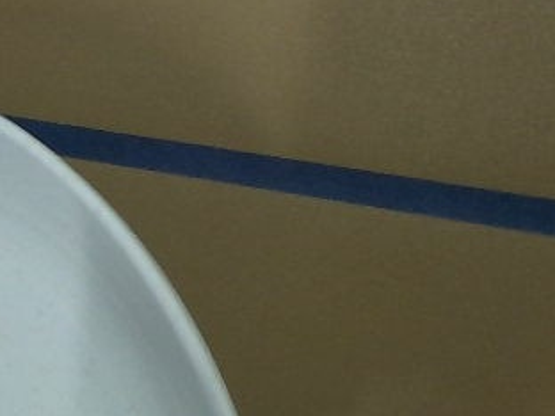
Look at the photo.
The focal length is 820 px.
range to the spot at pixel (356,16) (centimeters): 23.8
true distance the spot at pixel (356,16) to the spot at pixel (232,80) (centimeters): 4.0
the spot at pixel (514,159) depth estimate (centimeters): 23.1
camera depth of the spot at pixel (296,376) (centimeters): 23.4
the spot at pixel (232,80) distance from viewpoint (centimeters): 24.1
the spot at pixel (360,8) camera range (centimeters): 23.8
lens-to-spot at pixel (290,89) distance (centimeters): 23.9
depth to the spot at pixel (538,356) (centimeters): 22.8
